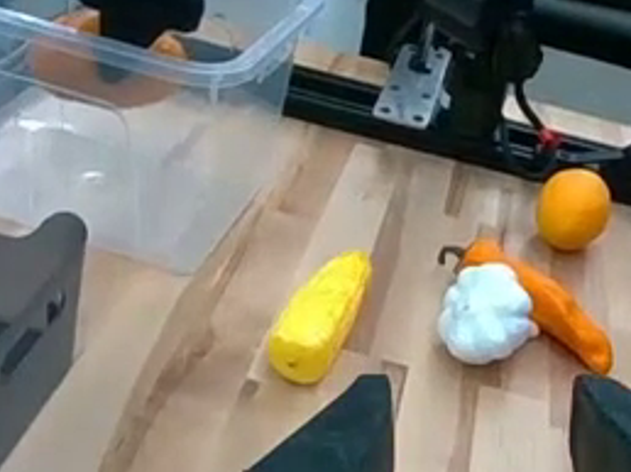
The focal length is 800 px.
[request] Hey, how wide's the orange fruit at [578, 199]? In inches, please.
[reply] 2.2
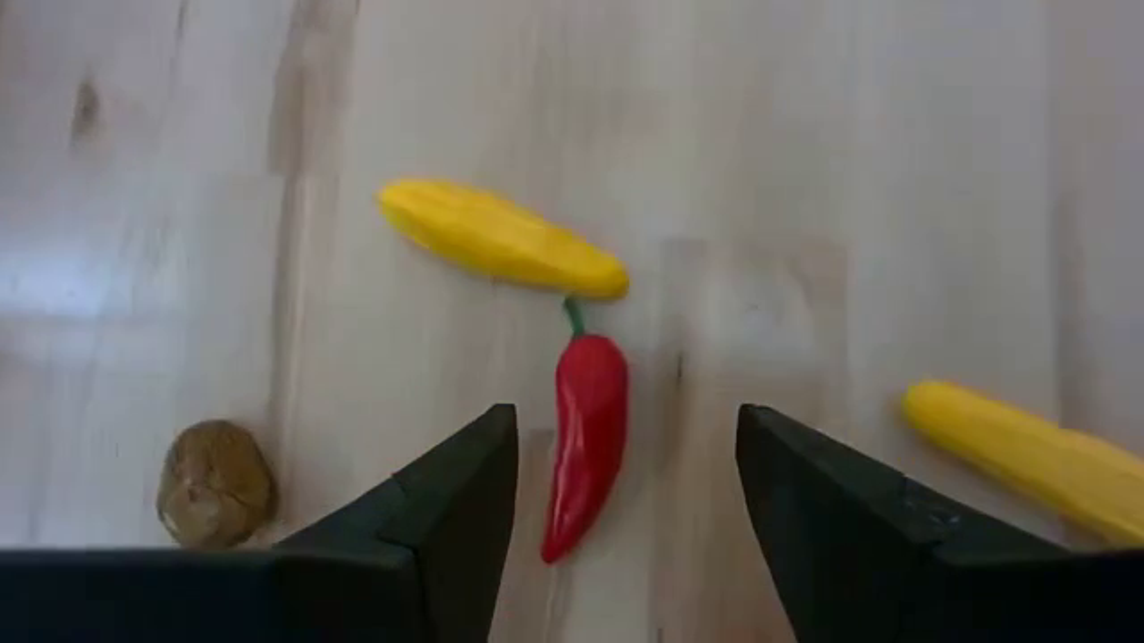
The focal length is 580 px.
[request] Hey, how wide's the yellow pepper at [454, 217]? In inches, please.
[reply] 0.7
